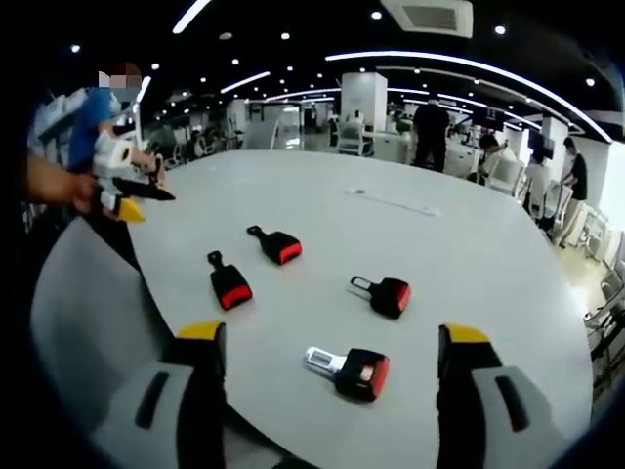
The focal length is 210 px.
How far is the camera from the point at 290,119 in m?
5.35

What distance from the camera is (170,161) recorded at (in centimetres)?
339.4

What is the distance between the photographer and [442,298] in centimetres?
27.5

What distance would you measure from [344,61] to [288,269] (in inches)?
214.86

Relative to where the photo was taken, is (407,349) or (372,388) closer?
(372,388)

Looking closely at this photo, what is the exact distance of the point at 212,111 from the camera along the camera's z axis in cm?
486.0

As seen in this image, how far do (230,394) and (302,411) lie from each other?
0.260 ft

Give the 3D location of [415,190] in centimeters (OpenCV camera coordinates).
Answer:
(34.5, -17.5, 69.8)

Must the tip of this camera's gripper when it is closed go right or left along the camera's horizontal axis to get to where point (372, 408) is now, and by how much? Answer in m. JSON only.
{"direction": "right", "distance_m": 0.047}

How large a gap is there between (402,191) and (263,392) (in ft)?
2.28

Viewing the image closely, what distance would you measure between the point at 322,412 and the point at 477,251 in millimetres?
444

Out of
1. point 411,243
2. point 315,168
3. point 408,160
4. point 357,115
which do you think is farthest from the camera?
point 357,115

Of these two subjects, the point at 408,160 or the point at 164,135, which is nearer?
the point at 408,160

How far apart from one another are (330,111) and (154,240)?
6075 mm

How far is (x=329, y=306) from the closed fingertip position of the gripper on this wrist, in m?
0.15

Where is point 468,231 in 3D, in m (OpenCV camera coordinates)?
(0.390, -0.016, 0.453)

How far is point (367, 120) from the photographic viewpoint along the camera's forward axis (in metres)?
4.17

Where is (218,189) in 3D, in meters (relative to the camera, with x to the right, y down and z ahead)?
(-0.413, -0.191, 0.731)

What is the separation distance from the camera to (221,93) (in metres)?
4.74

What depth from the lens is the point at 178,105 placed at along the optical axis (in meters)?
4.03

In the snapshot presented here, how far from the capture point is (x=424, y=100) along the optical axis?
434.4cm

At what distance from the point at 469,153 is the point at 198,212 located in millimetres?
3103

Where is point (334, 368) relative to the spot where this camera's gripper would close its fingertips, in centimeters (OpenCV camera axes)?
(0.9, 7.7, 6.0)

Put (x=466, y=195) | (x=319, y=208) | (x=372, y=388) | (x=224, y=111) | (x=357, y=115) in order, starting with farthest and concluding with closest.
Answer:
(x=224, y=111) → (x=357, y=115) → (x=466, y=195) → (x=319, y=208) → (x=372, y=388)

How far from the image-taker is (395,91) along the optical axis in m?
4.64

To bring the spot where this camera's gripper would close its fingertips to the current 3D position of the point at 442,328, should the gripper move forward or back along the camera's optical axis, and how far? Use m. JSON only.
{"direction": "back", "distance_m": 0.035}

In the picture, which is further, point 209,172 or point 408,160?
point 408,160
